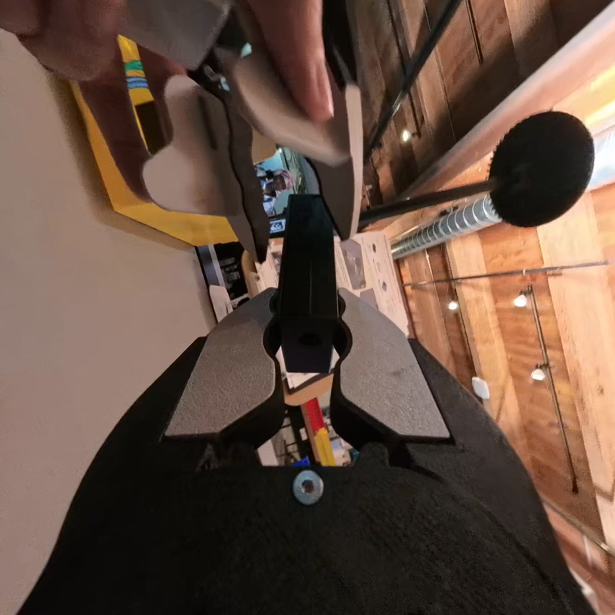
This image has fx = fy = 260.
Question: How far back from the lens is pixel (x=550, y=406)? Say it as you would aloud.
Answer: Three hundred one centimetres

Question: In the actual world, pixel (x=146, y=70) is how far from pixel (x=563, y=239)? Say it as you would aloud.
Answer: Two hundred ninety-nine centimetres

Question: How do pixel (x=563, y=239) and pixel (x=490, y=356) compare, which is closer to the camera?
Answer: Pixel (x=563, y=239)

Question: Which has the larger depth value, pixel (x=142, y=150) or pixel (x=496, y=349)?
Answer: Pixel (x=496, y=349)

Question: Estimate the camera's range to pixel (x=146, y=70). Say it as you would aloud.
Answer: Twelve centimetres

